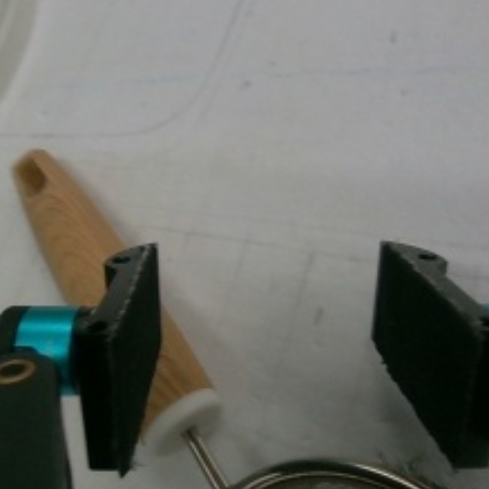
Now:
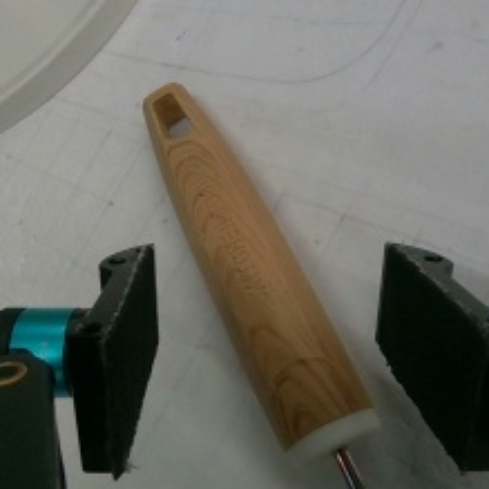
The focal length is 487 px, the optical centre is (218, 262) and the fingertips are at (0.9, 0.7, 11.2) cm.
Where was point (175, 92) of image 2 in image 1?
[35, 157]
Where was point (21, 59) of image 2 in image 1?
out of view
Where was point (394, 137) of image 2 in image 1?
[222, 161]
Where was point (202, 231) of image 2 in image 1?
[59, 269]
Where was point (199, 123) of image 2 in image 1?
[56, 179]
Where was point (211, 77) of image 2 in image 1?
[71, 139]
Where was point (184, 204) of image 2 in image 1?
[51, 248]
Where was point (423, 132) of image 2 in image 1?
[243, 154]
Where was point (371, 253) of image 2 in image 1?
[214, 261]
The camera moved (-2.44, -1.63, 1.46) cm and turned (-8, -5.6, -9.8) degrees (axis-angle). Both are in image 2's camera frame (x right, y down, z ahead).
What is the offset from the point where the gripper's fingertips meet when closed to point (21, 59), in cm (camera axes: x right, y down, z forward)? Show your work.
Match in image 1: out of view, so can't triangulate
Estimated depth ~ 19.9 cm
Right of the camera = (x - centre x) * depth / focal length = (21 - 218) * 19.9 / 487 = -8.0 cm
Down from the camera = (y - centre y) * depth / focal length = (59 - 262) * 19.9 / 487 = -8.3 cm
Offset = (right, down, depth) - fingertips = (-8.0, -8.3, 19.9) - (0.9, 0.7, 11.2) = (-8.9, -9.0, 8.7) cm
Would closing now pinch that exact spot? no
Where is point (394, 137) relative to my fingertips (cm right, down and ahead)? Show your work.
Match in image 1: (222, 161)
Lens distortion: small
Without the rotation = (222, 161) rotated by (8, 5.6, 9.8) degrees = (295, 93)
Disparity in x = 295 - 394 = -99 px
Pixels from centre = 295 - 218 = 77 px
Depth = (focal length * move right - pixels from centre * move ahead) / disparity = (487 * (-2.44) - 77 * 1.46) / (-99) = (-1188.28 - 112.42) / (-99) = -1300.7 / (-99) = 13.1 cm
Right of the camera = (x - centre x) * depth / focal length = (394 - 218) * 13.1 / 487 = 4.7 cm
Down from the camera = (y - centre y) * depth / focal length = (137 - 262) * 13.1 / 487 = -3.4 cm
Offset = (right, down, depth) - fingertips = (4.7, -3.4, 13.1) - (0.9, 0.7, 11.2) = (3.8, -4.1, 1.9) cm
Would closing now pinch that exact spot? no
